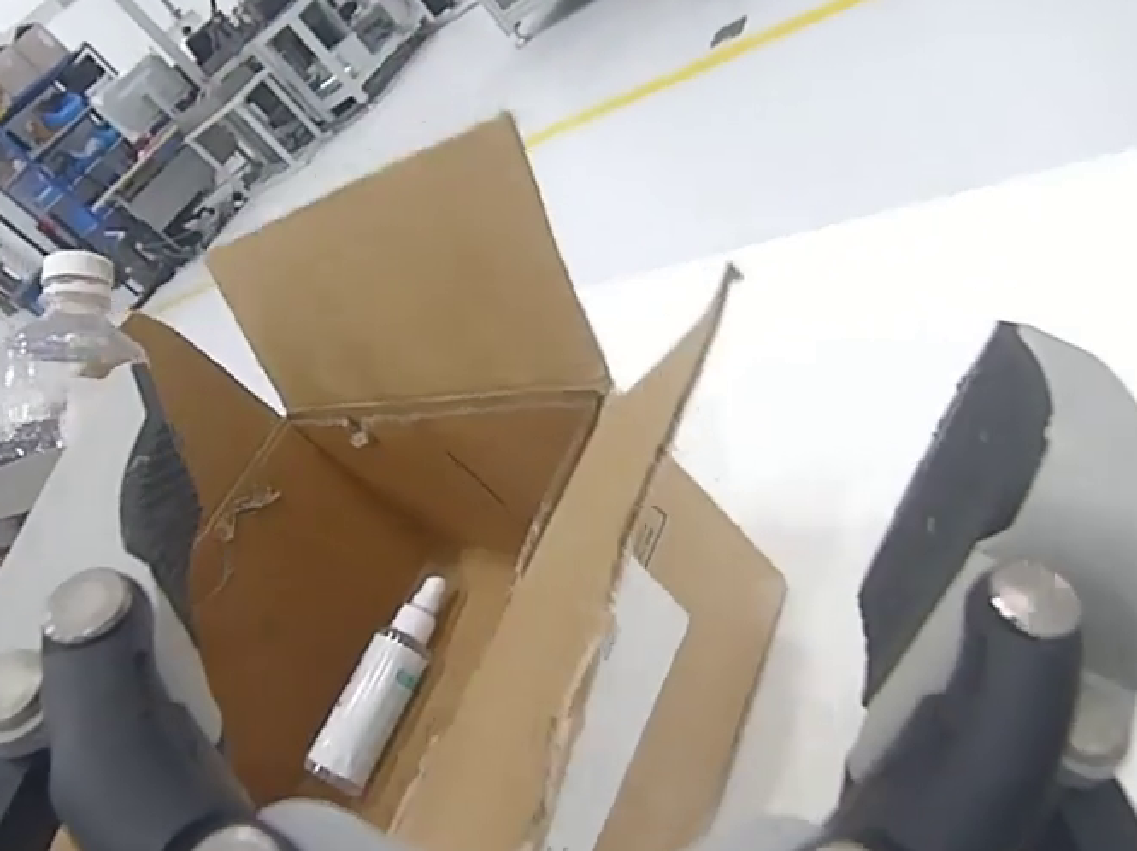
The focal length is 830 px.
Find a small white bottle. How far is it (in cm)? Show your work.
Position in the image: (371, 682)
Edges: (330, 781), (442, 576)
Apparent size = sqrt((442 - 330)^2 + (781 - 576)^2) = 234 px
Real size: about 14.3 cm
Distance = focal length * real size / apparent size = 830 * 14.3 / 234 = 50.7 cm
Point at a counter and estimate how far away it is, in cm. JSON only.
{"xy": [1117, 289], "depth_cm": 41.4}
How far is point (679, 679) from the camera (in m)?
0.35
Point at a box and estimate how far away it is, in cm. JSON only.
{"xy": [421, 359], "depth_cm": 42.5}
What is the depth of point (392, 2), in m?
5.48
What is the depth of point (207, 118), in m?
5.18
